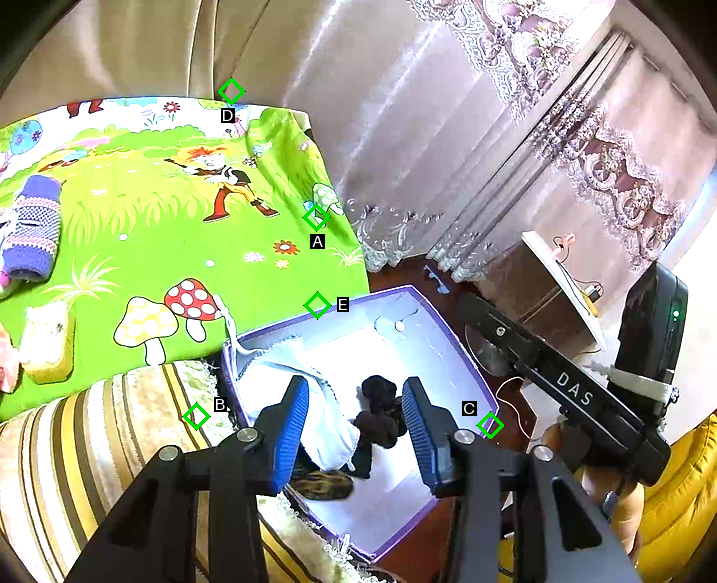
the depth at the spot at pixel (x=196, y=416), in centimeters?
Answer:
The distance from the camera to the spot at pixel (x=196, y=416) is 15.3 cm.
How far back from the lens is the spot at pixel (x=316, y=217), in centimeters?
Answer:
From the viewpoint of this photo, the spot at pixel (x=316, y=217) is 42.6 cm away.
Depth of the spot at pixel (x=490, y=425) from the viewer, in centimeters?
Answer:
The spot at pixel (x=490, y=425) appears at a camera distance of 33.1 cm.
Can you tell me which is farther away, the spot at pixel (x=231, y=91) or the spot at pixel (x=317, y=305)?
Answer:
Between the spot at pixel (x=231, y=91) and the spot at pixel (x=317, y=305), the one lying at greater depth is the spot at pixel (x=231, y=91).
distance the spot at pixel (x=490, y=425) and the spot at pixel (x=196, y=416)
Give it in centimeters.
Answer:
A string stretched from the spot at pixel (x=490, y=425) to the spot at pixel (x=196, y=416) would measure 35.8 cm.
